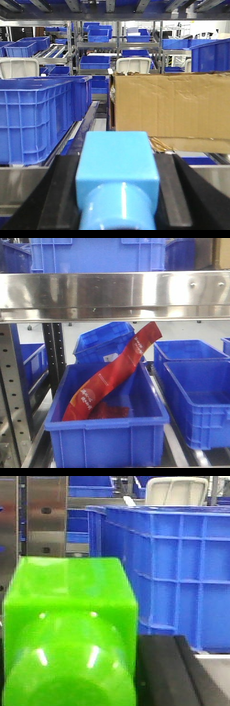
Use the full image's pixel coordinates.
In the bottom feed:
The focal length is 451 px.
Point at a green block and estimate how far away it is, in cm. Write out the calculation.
Pixel: (69, 613)
Opposite edges: (4, 667), (135, 667)
Size in pixels = 135 − 4 = 131 px
True size ≈ 2.8 cm
Distance = focal length × true size / size in pixels = 451 × 2.8 / 131 = 9.6 cm
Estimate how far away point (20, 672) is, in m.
0.088
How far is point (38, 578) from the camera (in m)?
0.109
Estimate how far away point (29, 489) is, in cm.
49.1
